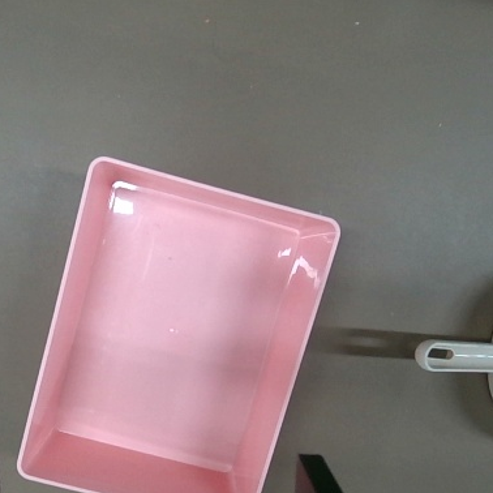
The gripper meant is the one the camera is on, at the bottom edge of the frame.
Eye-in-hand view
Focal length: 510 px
| the bin seen at (181, 344) distance (gripper tips) | 42.1 cm. |
